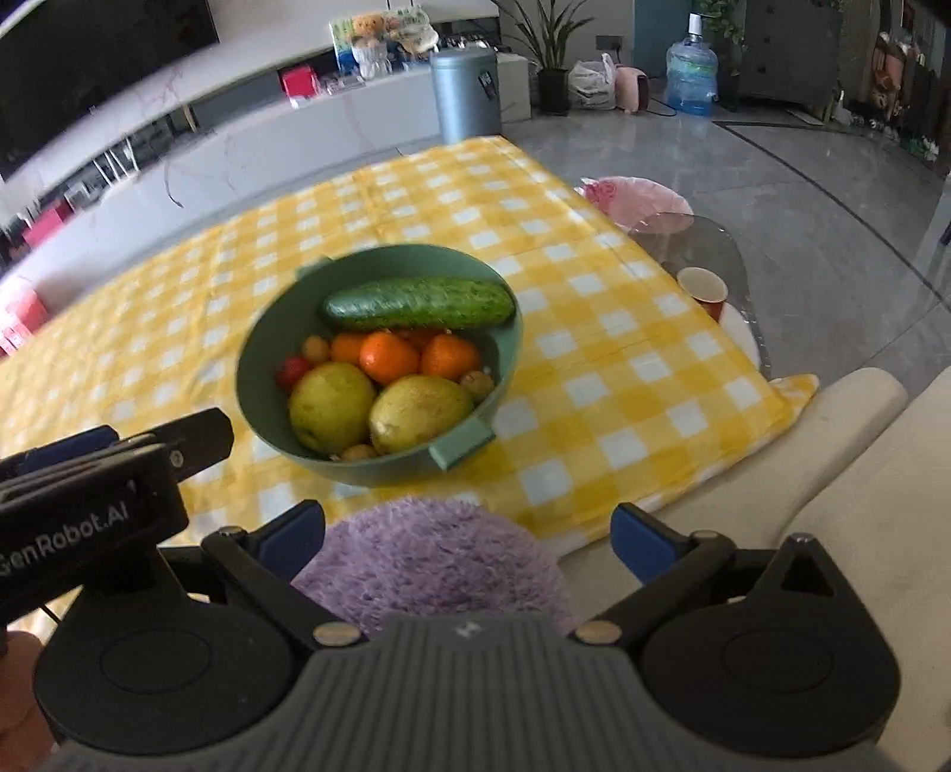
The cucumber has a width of 35 millimeters.
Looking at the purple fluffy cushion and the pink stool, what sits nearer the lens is the purple fluffy cushion.
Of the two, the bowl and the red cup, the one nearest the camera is the bowl.
